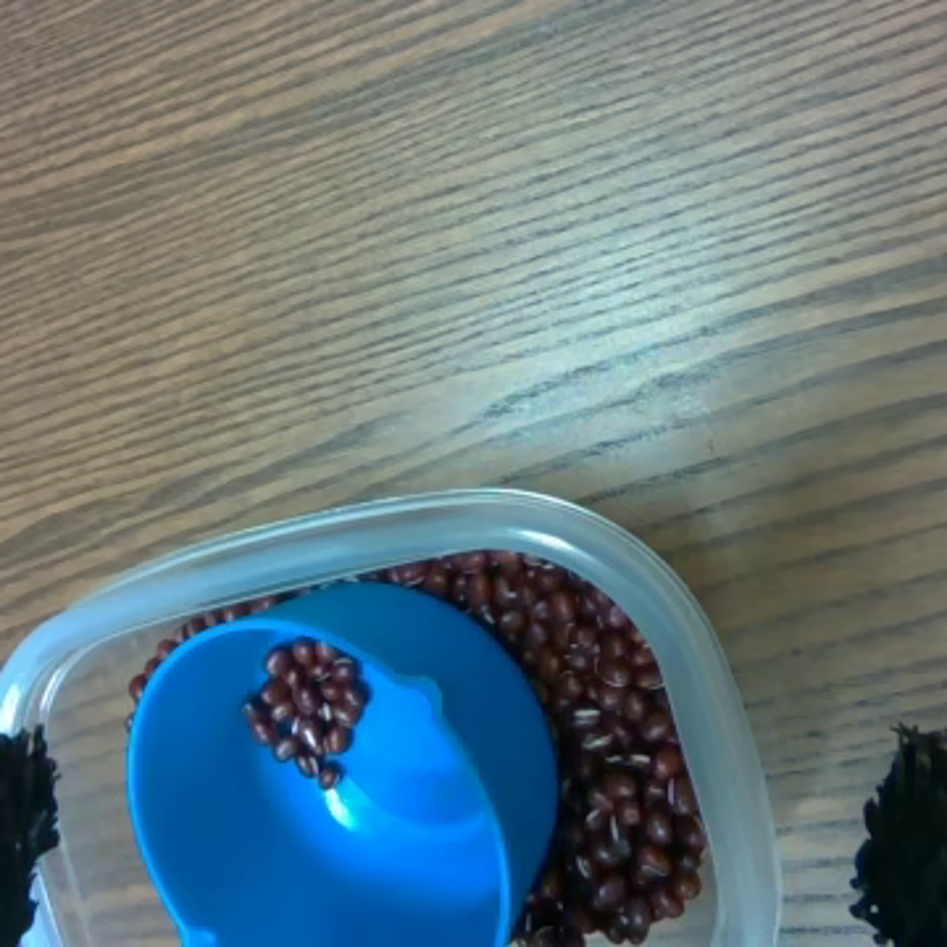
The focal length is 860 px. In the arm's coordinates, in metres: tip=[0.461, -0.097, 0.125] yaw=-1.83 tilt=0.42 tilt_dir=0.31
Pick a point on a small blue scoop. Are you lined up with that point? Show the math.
Small blue scoop: at (388, 858)
Going straight down, the gripper lands at: (571, 605)
Offset right in the image ~ -0.043 m
Offset up in the image ~ -0.065 m
Image right, in the arm's axes = (cos(yaw), sin(yaw)) = (cos(-1.83), sin(-1.83)) = (-0.256, -0.967)
Image up, in the arm's axes = (-sin(yaw), cos(yaw)) = (0.967, -0.256)
Move = offset right * image right + offset up * image up = -0.043 * (-0.256, -0.967) + (-0.065) * (0.967, -0.256) = (-0.052, 0.058) m
Goal = tip + move = (0.461, -0.097) + (-0.052, 0.058) = (0.409, -0.039) m
Distance to move = sqrt((-0.052)**2 + 0.058**2) = 0.078 m
Lined up (within 0.02 m)? 0.078 >= 0.02, so no
